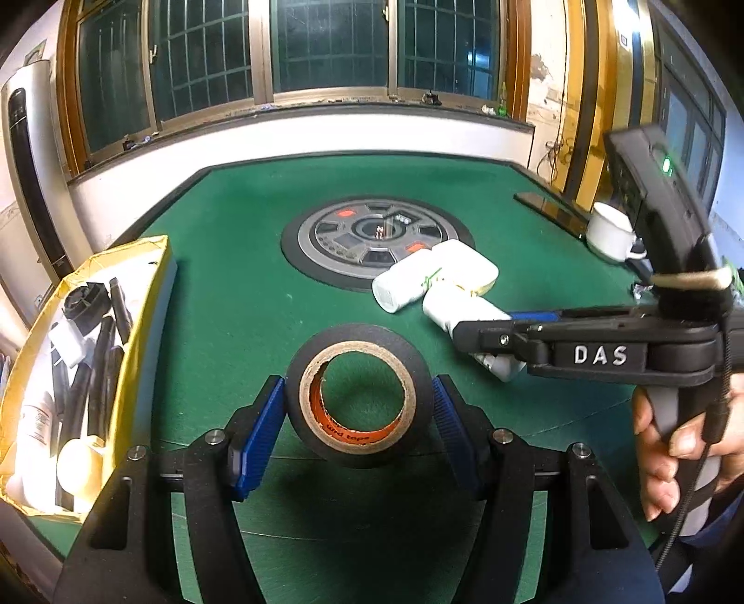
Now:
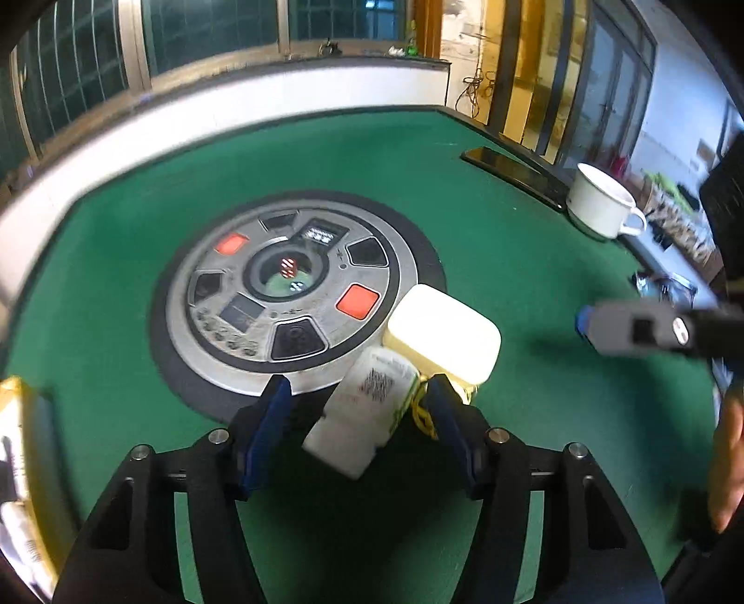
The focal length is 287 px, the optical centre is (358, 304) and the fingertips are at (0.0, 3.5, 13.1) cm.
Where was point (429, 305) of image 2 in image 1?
[456, 249]
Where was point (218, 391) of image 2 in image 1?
[326, 270]
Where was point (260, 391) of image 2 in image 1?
[352, 272]
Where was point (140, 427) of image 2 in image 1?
[261, 284]
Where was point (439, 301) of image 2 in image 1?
[464, 248]
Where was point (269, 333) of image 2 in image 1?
[363, 252]
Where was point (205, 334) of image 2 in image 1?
[323, 246]
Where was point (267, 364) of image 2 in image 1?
[359, 263]
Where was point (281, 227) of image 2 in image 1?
[380, 210]
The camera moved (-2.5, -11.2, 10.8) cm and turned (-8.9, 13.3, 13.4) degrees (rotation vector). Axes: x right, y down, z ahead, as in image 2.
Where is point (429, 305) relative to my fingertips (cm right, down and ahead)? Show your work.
Same point in image 1: (456, 249)
Lens distortion: too large to triangulate
Depth by eye ≈ 16.1 cm
Right of the camera = (x − centre x) × depth ÷ focal length = (429 − 358) × 16.1 ÷ 287 = 4.0 cm
Down from the camera = (y − centre y) × depth ÷ focal length = (305 − 304) × 16.1 ÷ 287 = 0.1 cm
Offset = (right, down, depth) − fingertips = (4.0, 0.1, 16.1) − (0.0, 3.5, 13.1) = (4.0, -3.4, 3.0) cm
Is that point where the fingertips would close? no
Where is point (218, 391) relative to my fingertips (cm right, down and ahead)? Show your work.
Same point in image 1: (326, 270)
Lens distortion: too large to triangulate
Depth by eye ≈ 15.0 cm
Right of the camera ≈ -8.3 cm
Down from the camera ≈ 5.2 cm
Offset = (right, down, depth) − fingertips = (-8.3, 5.2, 15.0) − (0.0, 3.5, 13.1) = (-8.3, 1.7, 1.9) cm
Is that point where the fingertips would close? no
